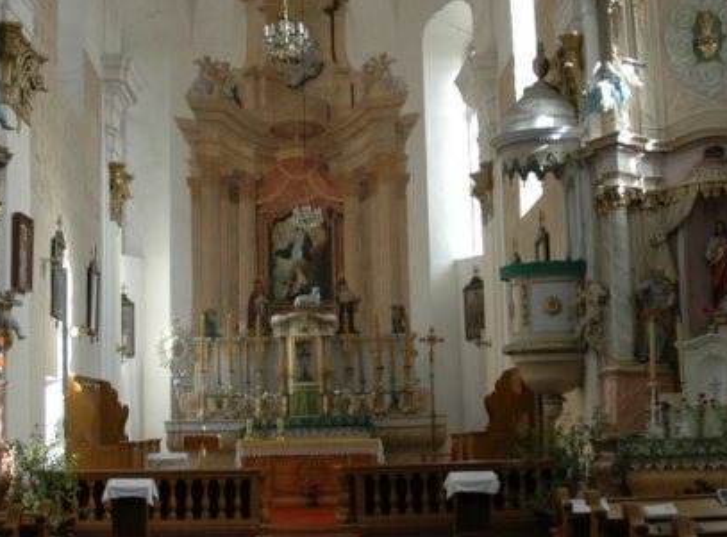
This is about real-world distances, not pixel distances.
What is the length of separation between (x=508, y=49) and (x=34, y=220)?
27.3 feet

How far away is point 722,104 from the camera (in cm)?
1496

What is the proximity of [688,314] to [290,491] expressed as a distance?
6.89 metres

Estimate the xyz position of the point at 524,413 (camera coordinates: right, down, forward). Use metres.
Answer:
(2.39, 2.16, 20.16)

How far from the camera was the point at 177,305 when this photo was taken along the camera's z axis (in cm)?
2563

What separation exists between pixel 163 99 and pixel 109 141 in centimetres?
490

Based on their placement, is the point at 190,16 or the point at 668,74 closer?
the point at 668,74

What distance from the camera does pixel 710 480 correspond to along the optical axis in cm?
1255

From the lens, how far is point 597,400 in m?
15.2

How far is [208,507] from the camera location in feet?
47.4

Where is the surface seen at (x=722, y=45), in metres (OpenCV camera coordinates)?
(3.97, -2.47, 15.05)

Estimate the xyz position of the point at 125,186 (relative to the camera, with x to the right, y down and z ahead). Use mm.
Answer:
(-4377, -1515, 24504)

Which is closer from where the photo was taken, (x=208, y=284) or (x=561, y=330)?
(x=561, y=330)

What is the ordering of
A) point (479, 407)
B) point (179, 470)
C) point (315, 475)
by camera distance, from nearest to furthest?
point (179, 470) < point (315, 475) < point (479, 407)

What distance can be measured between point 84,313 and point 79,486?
5.48 m

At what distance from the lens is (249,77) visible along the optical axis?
26.3 metres

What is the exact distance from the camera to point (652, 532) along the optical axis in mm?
5655

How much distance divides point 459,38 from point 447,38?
261mm

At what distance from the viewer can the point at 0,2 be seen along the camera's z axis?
14855 millimetres

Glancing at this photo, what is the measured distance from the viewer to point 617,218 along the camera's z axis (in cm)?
1495

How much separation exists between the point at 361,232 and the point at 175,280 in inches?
147

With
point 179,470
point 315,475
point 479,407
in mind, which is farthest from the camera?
point 479,407

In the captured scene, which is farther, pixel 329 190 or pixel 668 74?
pixel 329 190
